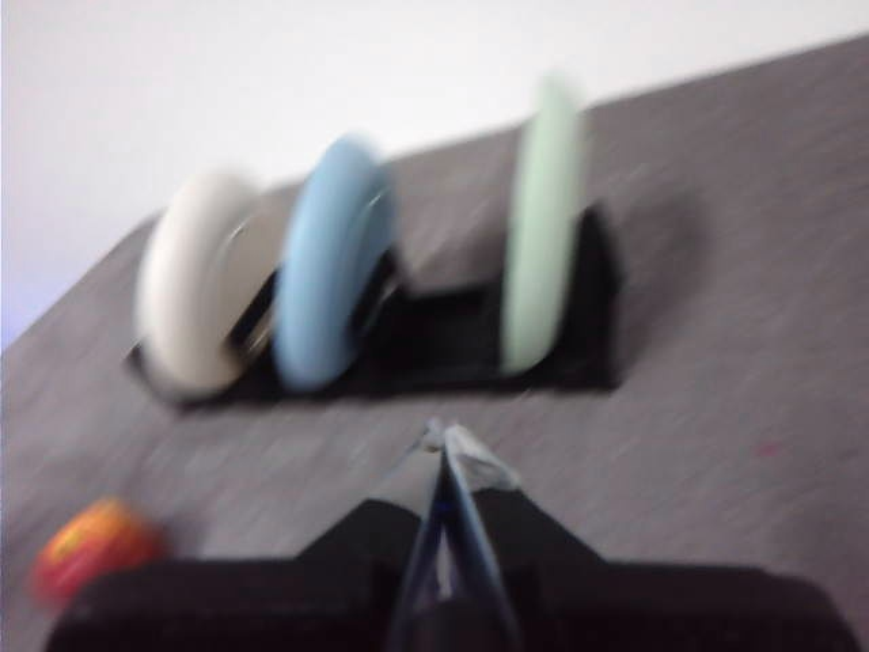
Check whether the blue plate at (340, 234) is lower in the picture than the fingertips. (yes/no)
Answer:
no
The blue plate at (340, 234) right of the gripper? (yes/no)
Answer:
no
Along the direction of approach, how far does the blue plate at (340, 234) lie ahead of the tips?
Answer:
259 mm
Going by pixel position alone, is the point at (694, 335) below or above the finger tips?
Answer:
above
